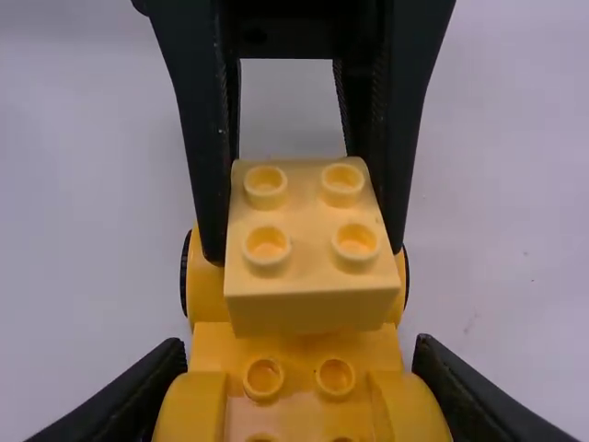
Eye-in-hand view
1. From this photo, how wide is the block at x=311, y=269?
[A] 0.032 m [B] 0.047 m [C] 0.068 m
[A] 0.032 m
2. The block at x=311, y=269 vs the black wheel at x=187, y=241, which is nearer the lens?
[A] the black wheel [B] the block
[B] the block
